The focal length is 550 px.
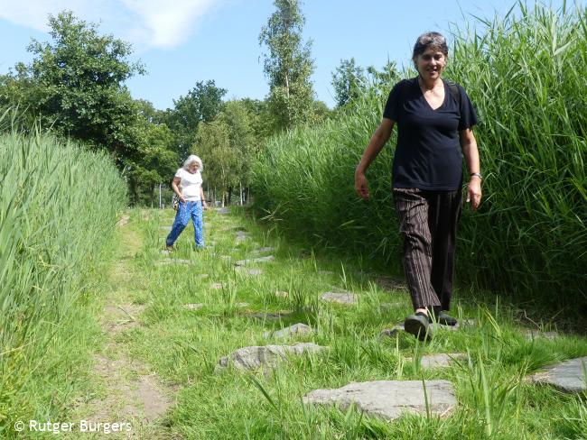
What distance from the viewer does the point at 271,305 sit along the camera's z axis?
4562 mm

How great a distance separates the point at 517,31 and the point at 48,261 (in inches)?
167

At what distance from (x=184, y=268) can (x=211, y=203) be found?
167 ft

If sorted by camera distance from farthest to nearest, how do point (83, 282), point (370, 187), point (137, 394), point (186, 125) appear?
point (186, 125), point (370, 187), point (83, 282), point (137, 394)

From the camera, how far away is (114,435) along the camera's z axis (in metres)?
2.35

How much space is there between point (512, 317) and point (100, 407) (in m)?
2.86

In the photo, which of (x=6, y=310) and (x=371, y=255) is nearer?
(x=6, y=310)

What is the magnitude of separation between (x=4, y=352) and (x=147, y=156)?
1099 inches

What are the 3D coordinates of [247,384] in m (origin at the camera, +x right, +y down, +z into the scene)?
(-0.21, 0.78, 2.61)

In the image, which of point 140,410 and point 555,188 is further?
point 555,188

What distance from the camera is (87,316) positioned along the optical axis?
12.7 ft

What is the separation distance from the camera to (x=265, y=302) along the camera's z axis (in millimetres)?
4574

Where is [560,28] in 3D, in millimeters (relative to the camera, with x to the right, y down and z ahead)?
(2216, -1594, 4605)

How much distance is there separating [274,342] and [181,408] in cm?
94

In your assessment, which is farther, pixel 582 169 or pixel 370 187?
pixel 370 187

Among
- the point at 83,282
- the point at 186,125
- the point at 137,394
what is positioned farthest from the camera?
the point at 186,125

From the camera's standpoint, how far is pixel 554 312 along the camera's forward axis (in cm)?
442

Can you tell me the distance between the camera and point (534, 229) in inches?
175

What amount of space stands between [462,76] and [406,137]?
1.96 metres

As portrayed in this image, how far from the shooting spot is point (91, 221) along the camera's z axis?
549 centimetres

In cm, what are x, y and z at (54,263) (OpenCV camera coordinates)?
(-147, 27, 342)

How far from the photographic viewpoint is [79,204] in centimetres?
462

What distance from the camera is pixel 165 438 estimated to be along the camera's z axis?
2.35 m
